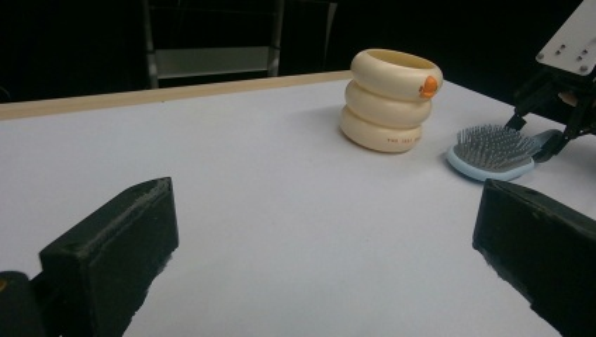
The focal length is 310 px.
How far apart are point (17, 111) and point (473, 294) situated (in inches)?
18.58

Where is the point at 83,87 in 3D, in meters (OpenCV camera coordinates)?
(-0.869, -0.327, 1.232)

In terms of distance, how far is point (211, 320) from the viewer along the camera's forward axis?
6.51 inches

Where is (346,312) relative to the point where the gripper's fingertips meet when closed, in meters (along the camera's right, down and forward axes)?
(0.019, 0.080, 0.069)

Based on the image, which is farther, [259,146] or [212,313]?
[259,146]

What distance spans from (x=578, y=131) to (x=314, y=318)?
1.265 ft

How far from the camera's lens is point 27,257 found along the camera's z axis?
18.0cm

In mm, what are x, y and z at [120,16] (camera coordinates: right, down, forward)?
(-669, -577, 1146)

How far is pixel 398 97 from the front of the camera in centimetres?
31.6

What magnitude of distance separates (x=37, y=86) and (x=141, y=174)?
1.279 meters

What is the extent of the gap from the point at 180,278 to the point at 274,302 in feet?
0.193

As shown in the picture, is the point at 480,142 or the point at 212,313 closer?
the point at 212,313

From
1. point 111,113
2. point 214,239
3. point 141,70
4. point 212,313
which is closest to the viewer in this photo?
point 212,313

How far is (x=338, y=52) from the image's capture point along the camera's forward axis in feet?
5.647

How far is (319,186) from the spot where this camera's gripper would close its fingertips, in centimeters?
17.4

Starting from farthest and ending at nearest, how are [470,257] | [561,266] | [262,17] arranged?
[262,17] → [470,257] → [561,266]

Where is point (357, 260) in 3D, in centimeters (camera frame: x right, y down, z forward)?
(4.4, 6.6, 21.7)

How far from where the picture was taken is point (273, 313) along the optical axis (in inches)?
6.86

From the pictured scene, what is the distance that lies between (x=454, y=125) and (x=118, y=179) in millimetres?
455

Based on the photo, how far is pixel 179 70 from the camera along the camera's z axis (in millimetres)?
1630

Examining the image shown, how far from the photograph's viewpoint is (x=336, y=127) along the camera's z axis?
40.2cm

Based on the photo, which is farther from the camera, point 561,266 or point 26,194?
point 26,194

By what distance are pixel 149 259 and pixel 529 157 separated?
415mm

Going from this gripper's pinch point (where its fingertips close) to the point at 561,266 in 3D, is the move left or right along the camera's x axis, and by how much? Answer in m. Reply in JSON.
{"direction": "right", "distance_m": 0.045}

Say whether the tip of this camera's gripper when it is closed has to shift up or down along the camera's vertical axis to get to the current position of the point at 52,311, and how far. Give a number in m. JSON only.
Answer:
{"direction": "down", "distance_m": 0.017}

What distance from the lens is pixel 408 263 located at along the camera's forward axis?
0.222 m

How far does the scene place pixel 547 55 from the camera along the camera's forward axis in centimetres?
34.5
